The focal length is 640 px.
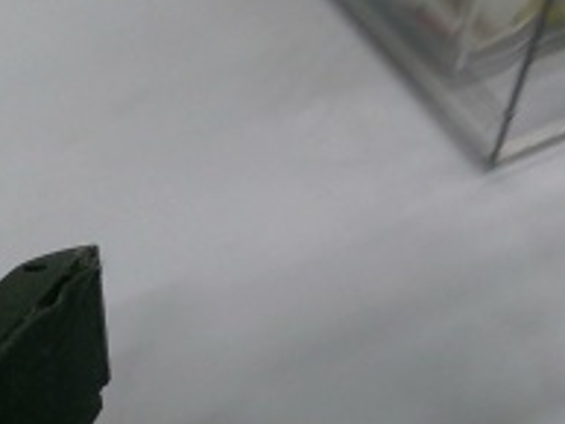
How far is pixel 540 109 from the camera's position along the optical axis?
0.538 ft

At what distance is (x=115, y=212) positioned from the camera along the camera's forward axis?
0.487ft

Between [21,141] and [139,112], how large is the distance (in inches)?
1.20

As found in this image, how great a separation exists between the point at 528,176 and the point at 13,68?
5.54 inches

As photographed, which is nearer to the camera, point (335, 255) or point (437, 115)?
point (335, 255)

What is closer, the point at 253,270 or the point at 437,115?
the point at 253,270

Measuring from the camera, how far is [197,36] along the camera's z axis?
0.186 metres

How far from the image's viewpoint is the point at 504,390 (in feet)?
0.390

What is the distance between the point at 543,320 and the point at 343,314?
0.040 m

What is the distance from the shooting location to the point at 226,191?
0.495 ft

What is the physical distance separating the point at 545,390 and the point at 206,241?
0.250 feet

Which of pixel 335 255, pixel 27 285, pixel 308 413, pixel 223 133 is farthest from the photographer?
pixel 223 133

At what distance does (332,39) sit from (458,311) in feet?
0.296

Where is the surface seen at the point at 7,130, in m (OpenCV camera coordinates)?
(-0.071, -0.021, 0.166)

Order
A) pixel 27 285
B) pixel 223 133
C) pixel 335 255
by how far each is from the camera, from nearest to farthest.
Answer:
pixel 27 285 < pixel 335 255 < pixel 223 133

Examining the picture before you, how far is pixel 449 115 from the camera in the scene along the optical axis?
0.532ft

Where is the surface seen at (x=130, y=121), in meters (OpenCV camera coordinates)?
(-0.039, -0.023, 0.166)

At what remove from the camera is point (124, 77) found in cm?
17.6

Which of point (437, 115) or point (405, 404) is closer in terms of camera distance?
point (405, 404)

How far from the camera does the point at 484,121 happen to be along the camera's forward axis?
0.521 ft

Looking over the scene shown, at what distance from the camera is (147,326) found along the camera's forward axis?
0.427 feet

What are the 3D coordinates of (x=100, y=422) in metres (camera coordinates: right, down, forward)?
(-0.034, 0.040, 0.118)

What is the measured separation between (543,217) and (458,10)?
5.1cm
